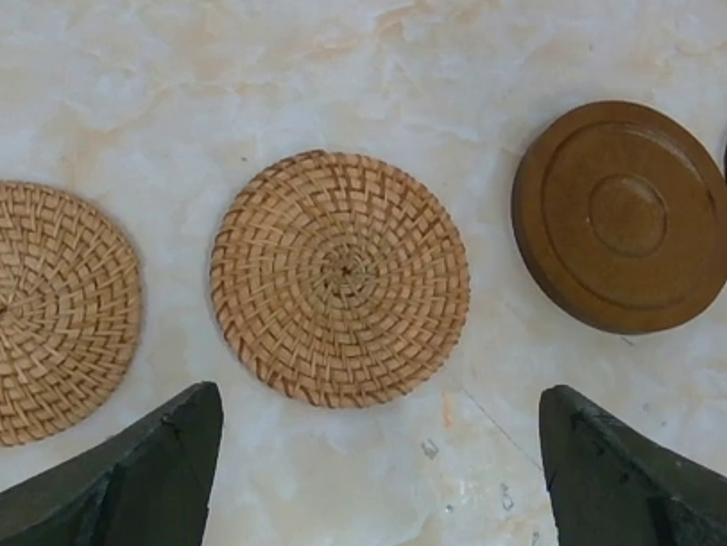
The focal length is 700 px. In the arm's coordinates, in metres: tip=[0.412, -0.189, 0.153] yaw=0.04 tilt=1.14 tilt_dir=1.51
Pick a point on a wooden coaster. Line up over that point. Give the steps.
Wooden coaster: at (620, 201)
Spot straight below the gripper: (313, 448)
Gap right in the picture: about 0.138 m
Gap up in the picture: about 0.113 m
Picture right, in the arm's axes = (cos(yaw), sin(yaw)) = (cos(0.04), sin(0.04)) = (0.999, 0.040)
Picture up, in the arm's axes = (-sin(yaw), cos(yaw)) = (-0.040, 0.999)
Move = gap right * picture right + gap up * picture up = 0.138 * (0.999, 0.040) + 0.113 * (-0.040, 0.999) = (0.133, 0.118) m
Target = tip + move = (0.412, -0.189) + (0.133, 0.118) = (0.545, -0.071) m
Distance to move = sqrt(0.133^2 + 0.118^2) = 0.178 m
Lined up already (within 0.02 m)? 0.178 >= 0.02, so no
